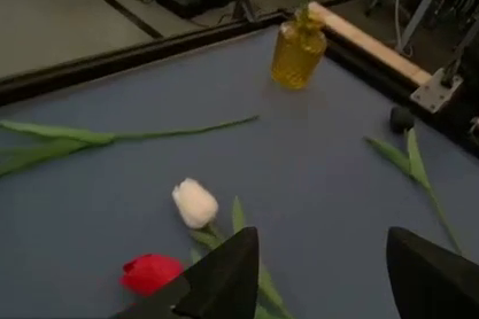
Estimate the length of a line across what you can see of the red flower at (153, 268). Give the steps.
Physical span ≈ 3.9 cm
Opposite edges: (125, 287), (172, 257)
Span in pixels = √((172 − 125)² + (287 − 257)²) = 56 px
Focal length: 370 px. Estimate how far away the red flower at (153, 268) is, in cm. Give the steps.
Distance = focal length × physical span ÷ span in pixels = 370 × 3.9 ÷ 56 = 25.8 cm
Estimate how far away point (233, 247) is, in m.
0.090
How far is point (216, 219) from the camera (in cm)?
36.2
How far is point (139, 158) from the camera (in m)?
0.383
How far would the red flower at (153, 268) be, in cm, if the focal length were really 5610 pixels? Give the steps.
Distance = focal length × physical span ÷ span in pixels = 5610 × 3.9 ÷ 56 = 390.7 cm
